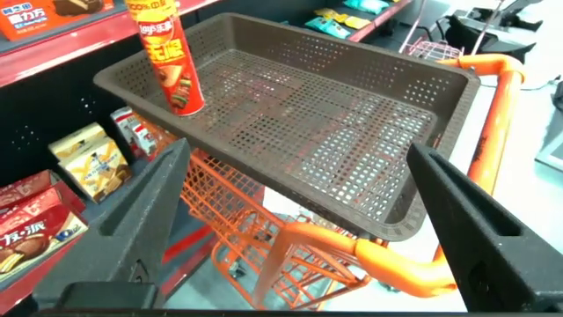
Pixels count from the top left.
Tell me by how much pixel x=173, y=265 is farther from the camera than pixel x=276, y=47. Use millimetres. Return JSON. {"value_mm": 338}
Tell me by how much pixel x=293, y=106 is farther from the camera than the can at x=167, y=57. Use millimetres. Return JSON. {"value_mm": 94}
Tell me by how much pixel x=212, y=283 is farther from the camera than pixel x=100, y=170. Use millimetres. Return JSON. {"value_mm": 301}
Tell me by how much pixel x=60, y=138 is farther from the camera than pixel x=330, y=57. Use millimetres. Return JSON. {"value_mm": 155}
Say how far pixel x=276, y=47 is from pixel x=173, y=265. Use millimetres. Return JSON. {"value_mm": 769}
